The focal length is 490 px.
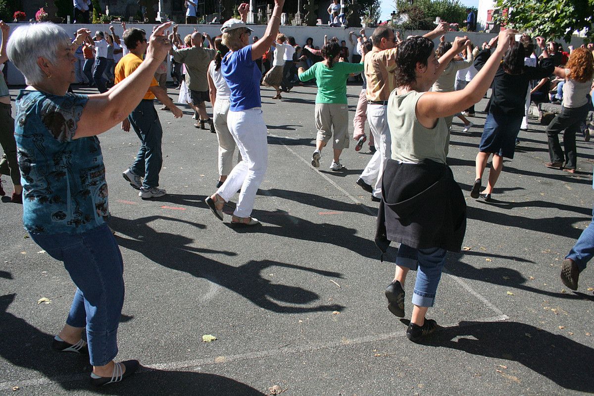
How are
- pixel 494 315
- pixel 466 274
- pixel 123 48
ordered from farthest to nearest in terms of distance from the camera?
pixel 123 48 > pixel 466 274 > pixel 494 315

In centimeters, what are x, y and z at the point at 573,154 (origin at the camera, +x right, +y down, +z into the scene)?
(459, -73, 814)

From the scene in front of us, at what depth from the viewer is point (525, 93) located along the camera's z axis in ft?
20.6

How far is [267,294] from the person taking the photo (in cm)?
395

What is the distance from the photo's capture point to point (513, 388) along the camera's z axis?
2.90 metres

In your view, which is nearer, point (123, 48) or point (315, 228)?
point (315, 228)

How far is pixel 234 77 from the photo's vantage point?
16.1 feet

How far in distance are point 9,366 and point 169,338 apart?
0.95m

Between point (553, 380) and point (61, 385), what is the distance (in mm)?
2928

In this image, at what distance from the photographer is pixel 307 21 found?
29.6 metres

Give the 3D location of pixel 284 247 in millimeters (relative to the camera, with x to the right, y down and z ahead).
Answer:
(-121, 490, 4887)

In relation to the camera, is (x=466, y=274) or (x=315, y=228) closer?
(x=466, y=274)

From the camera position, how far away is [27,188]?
2.47m

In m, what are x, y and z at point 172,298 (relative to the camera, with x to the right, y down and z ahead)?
(-0.98, 0.79, 3.85)

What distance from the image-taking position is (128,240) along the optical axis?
4.97m

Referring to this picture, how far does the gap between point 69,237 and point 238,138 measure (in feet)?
9.03

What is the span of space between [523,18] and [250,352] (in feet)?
33.6

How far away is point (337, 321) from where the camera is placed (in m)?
3.57

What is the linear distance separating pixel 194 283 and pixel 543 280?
3047 mm

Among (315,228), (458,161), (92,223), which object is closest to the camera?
(92,223)

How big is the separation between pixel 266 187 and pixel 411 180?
388 cm

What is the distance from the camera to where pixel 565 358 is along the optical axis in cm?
321

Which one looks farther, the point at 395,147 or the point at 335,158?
the point at 335,158
